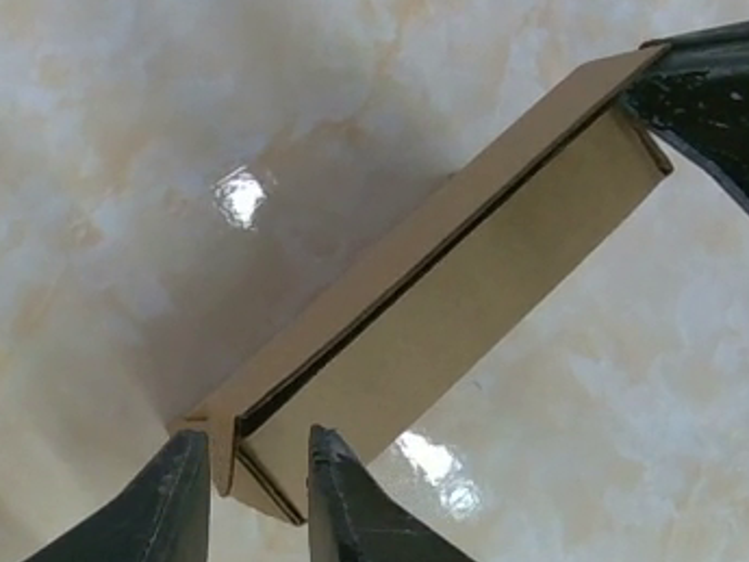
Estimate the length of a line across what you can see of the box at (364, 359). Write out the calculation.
Actual size ~ 13.2 cm
Endpoints: (219, 492), (629, 118)
Apparent size = sqrt((629 - 219)**2 + (492 - 118)**2) = 555 px
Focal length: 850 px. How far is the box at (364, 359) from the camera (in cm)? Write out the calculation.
Distance = focal length * actual size / apparent size = 850 * 13.2 / 555 = 20.2 cm
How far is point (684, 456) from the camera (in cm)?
31.4
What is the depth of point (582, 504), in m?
0.301
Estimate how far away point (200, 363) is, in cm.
26.2
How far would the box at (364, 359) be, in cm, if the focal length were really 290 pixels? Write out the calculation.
Distance = focal length * actual size / apparent size = 290 * 13.2 / 555 = 6.9 cm
